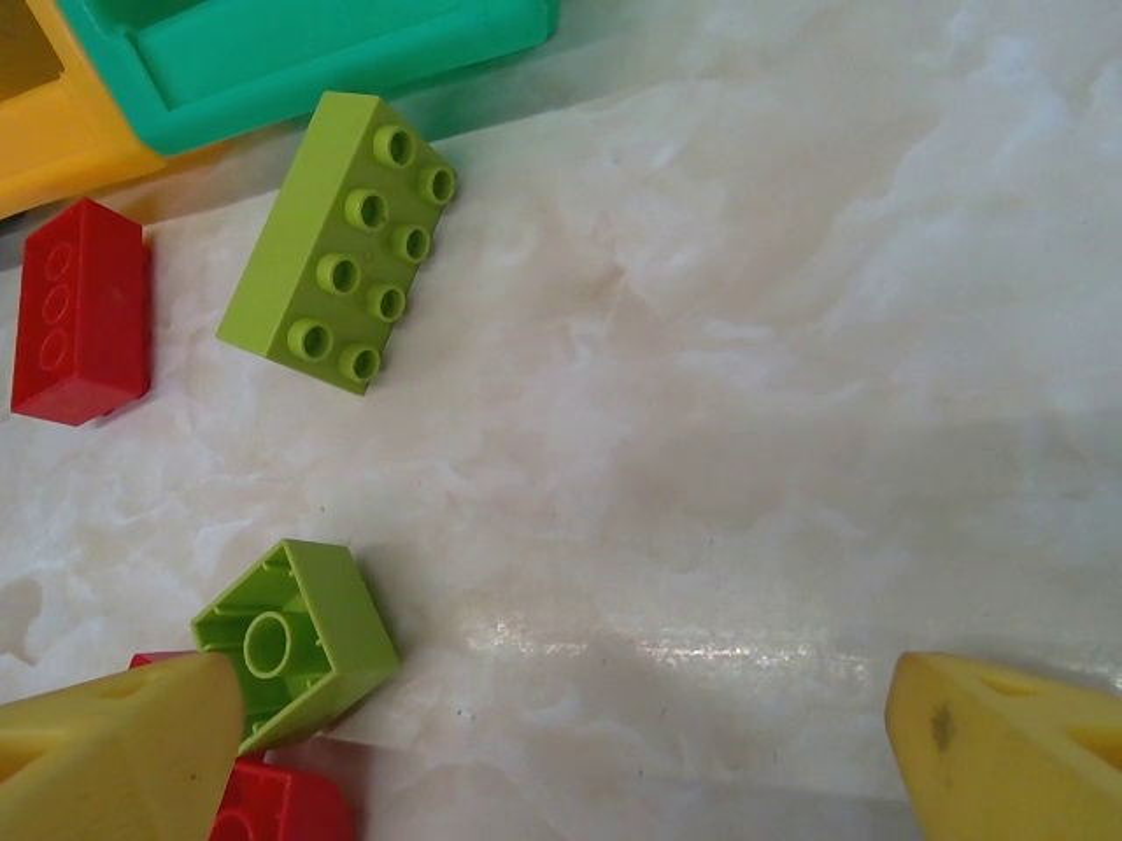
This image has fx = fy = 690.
From this photo, how wide is the longer lime brick at [318, 305], in centimeters? Digits only.

3.5

Need to know how long the longer lime brick at [318, 305] is before moving on. Measure in centimeters. Digits only.

6.2

Could you estimate how far the longer lime brick at [318, 305] is from the camera, in centimeters? Digits only.

15.5

